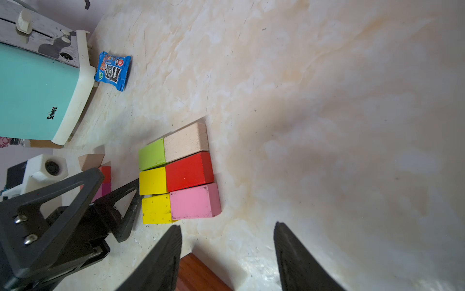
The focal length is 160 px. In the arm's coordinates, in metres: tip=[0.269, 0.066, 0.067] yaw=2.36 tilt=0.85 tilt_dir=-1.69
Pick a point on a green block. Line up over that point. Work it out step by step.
Green block: pixel (152, 154)
Going straight down, the gripper lands at: (265, 212)
Error right in the image ≈ -0.153 m
Error up in the image ≈ 0.052 m
Image right, in the arm's axes = (cos(yaw), sin(yaw)) = (cos(2.36), sin(2.36)) = (-0.710, 0.704)
Image up, in the arm's axes = (-sin(yaw), cos(yaw)) = (-0.704, -0.710)
Move = error right × image right + error up × image up = -0.153 × (-0.710, 0.704) + 0.052 × (-0.704, -0.710) = (0.072, -0.145) m
Goal = tip + move = (0.269, 0.066) + (0.072, -0.145) = (0.341, -0.079) m
Distance to move = √(0.072² + (-0.145)²) = 0.162 m
Already lined up (within 0.02 m)? 0.162 ≥ 0.02, so no
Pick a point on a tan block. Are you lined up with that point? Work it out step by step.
Tan block: pixel (186, 141)
Going straight down, the gripper lands at: (265, 212)
Error right in the image ≈ -0.087 m
Error up in the image ≈ 0.064 m
Image right, in the arm's axes = (cos(yaw), sin(yaw)) = (cos(2.36), sin(2.36)) = (-0.710, 0.704)
Image up, in the arm's axes = (-sin(yaw), cos(yaw)) = (-0.704, -0.710)
Move = error right × image right + error up × image up = -0.087 × (-0.710, 0.704) + 0.064 × (-0.704, -0.710) = (0.017, -0.107) m
Goal = tip + move = (0.269, 0.066) + (0.017, -0.107) = (0.286, -0.041) m
Distance to move = √(0.017² + (-0.107)²) = 0.108 m
Lined up (within 0.02 m)? 0.108 ≥ 0.02, so no
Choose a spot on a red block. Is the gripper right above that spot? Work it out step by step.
Red block: pixel (188, 171)
Going straight down, the gripper lands at: (265, 212)
Error right in the image ≈ -0.080 m
Error up in the image ≈ 0.031 m
Image right, in the arm's axes = (cos(yaw), sin(yaw)) = (cos(2.36), sin(2.36)) = (-0.710, 0.704)
Image up, in the arm's axes = (-sin(yaw), cos(yaw)) = (-0.704, -0.710)
Move = error right × image right + error up × image up = -0.080 × (-0.710, 0.704) + 0.031 × (-0.704, -0.710) = (0.035, -0.078) m
Goal = tip + move = (0.269, 0.066) + (0.035, -0.078) = (0.304, -0.012) m
Distance to move = √(0.035² + (-0.078)²) = 0.085 m
Lined up (within 0.02 m)? 0.085 ≥ 0.02, so no
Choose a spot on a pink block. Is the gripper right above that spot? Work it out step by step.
Pink block: pixel (193, 201)
Going straight down, the gripper lands at: (265, 212)
Error right in the image ≈ -0.072 m
Error up in the image ≈ 0.003 m
Image right, in the arm's axes = (cos(yaw), sin(yaw)) = (cos(2.36), sin(2.36)) = (-0.710, 0.704)
Image up, in the arm's axes = (-sin(yaw), cos(yaw)) = (-0.704, -0.710)
Move = error right × image right + error up × image up = -0.072 × (-0.710, 0.704) + 0.003 × (-0.704, -0.710) = (0.049, -0.053) m
Goal = tip + move = (0.269, 0.066) + (0.049, -0.053) = (0.318, 0.013) m
Distance to move = √(0.049² + (-0.053)²) = 0.072 m
Lined up (within 0.02 m)? 0.072 ≥ 0.02, so no
